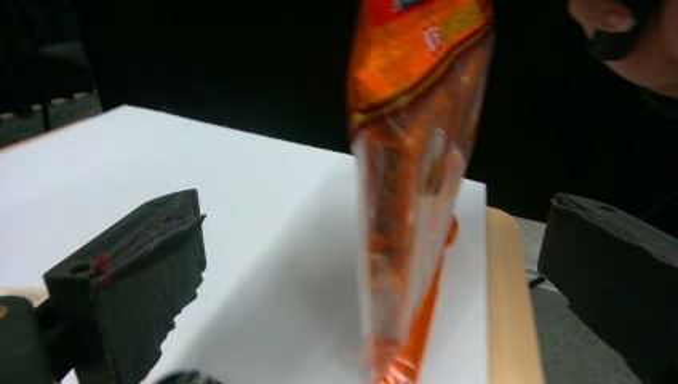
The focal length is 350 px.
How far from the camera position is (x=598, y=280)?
7.3cm

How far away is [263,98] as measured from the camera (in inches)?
45.50

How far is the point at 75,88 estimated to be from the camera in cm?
206.1

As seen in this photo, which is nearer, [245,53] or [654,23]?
[654,23]

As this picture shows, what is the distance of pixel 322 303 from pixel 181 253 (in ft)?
0.580

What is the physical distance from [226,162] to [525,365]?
33.4cm

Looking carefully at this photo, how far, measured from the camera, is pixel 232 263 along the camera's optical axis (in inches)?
10.43

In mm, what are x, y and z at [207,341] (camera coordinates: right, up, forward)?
(-80, -90, 210)

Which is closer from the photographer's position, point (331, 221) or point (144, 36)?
point (331, 221)

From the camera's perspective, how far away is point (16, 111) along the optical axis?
1816 mm

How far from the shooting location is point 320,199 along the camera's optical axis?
13.52 inches

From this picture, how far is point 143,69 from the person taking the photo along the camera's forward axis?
123.3cm

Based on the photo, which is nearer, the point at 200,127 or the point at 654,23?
the point at 654,23

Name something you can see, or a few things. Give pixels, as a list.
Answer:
- bag (416,160)

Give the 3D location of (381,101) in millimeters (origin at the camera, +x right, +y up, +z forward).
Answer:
(14, 30, 112)

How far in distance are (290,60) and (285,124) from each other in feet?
0.695

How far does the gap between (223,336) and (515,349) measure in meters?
0.201

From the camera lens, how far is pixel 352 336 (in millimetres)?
220
